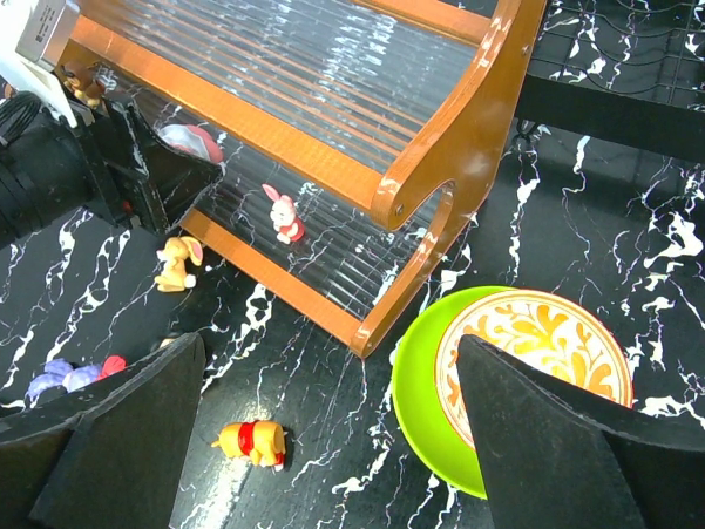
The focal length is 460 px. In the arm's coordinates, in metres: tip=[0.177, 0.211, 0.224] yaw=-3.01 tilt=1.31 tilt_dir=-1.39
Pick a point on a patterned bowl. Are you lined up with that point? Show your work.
Patterned bowl: pixel (549, 333)
Going straight down, the gripper lands at: (384, 431)
Offset right in the image ≈ 0.118 m
Offset up in the image ≈ 0.056 m
Image right, in the arm's axes = (cos(yaw), sin(yaw)) = (cos(-3.01), sin(-3.01)) = (-0.991, -0.131)
Image up, in the arm's axes = (-sin(yaw), cos(yaw)) = (0.131, -0.991)
Move = offset right · image right + offset up · image up = 0.118 · (-0.991, -0.131) + 0.056 · (0.131, -0.991) = (-0.110, -0.071) m
New position = tip + move = (0.177, 0.211) + (-0.110, -0.071) = (0.067, 0.140) m
Length of the move = √((-0.110)² + (-0.071)²) = 0.131 m
Lined up (within 0.02 m)? 0.131 ≥ 0.02, so no
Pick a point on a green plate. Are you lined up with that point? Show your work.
Green plate: pixel (432, 439)
Going straight down, the gripper lands at: (384, 431)
Offset right in the image ≈ 0.033 m
Offset up in the image ≈ -0.007 m
Image right, in the arm's axes = (cos(yaw), sin(yaw)) = (cos(-3.01), sin(-3.01)) = (-0.991, -0.131)
Image up, in the arm's axes = (-sin(yaw), cos(yaw)) = (0.131, -0.991)
Move = offset right · image right + offset up · image up = 0.033 · (-0.991, -0.131) + (-0.007) · (0.131, -0.991) = (-0.034, 0.003) m
New position = tip + move = (0.177, 0.211) + (-0.034, 0.003) = (0.143, 0.214) m
Length of the move = √((-0.034)² + 0.003²) = 0.034 m
Lined up (within 0.02 m)? 0.034 ≥ 0.02, so no
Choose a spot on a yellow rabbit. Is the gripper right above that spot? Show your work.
Yellow rabbit: pixel (180, 249)
Going straight down, the gripper lands at: (384, 431)
Offset right in the image ≈ -0.167 m
Offset up in the image ≈ 0.154 m
Image right, in the arm's axes = (cos(yaw), sin(yaw)) = (cos(-3.01), sin(-3.01)) = (-0.991, -0.131)
Image up, in the arm's axes = (-sin(yaw), cos(yaw)) = (0.131, -0.991)
Move = offset right · image right + offset up · image up = -0.167 · (-0.991, -0.131) + 0.154 · (0.131, -0.991) = (0.186, -0.131) m
New position = tip + move = (0.177, 0.211) + (0.186, -0.131) = (0.363, 0.080) m
Length of the move = √(0.186² + (-0.131)²) = 0.228 m
Lined up (within 0.02 m)? 0.228 ≥ 0.02, so no
